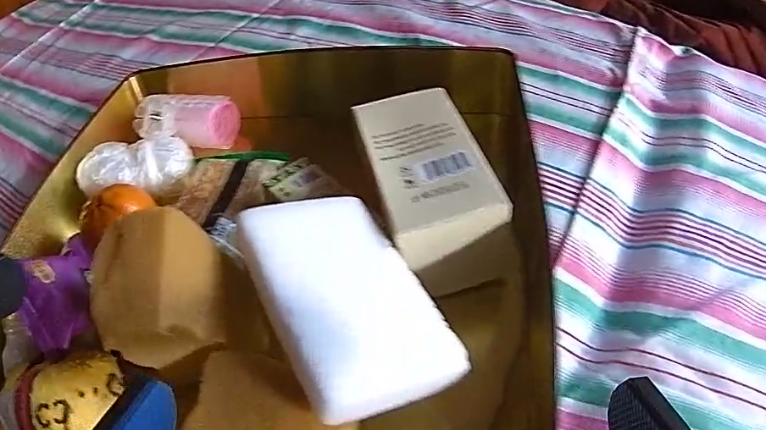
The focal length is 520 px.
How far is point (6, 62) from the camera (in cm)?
52.4
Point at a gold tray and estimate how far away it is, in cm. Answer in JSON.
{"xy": [528, 176], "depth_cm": 23.8}
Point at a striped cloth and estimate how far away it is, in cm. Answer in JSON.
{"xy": [732, 227], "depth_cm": 26.5}
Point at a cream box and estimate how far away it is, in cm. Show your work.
Pixel: (432, 185)
Opposite edges: (383, 206), (493, 171)
Apparent span = √((493 − 383)² + (206 − 171)²) = 115 px
Actual span ≈ 5.2 cm
Depth = focal length × actual span / apparent span = 520 × 5.2 / 115 = 23.5 cm
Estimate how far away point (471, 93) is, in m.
0.32
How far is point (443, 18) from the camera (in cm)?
44.1
